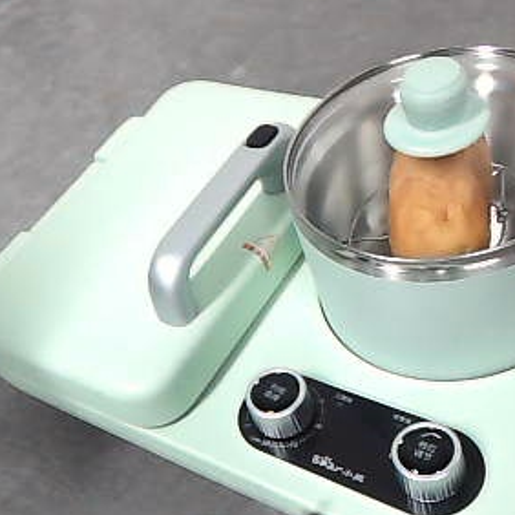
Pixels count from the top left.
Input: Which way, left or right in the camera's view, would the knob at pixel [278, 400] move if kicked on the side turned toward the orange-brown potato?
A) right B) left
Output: B)
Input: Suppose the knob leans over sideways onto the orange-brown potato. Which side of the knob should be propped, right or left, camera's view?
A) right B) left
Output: A)
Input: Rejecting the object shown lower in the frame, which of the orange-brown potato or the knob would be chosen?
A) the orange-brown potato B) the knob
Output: A)
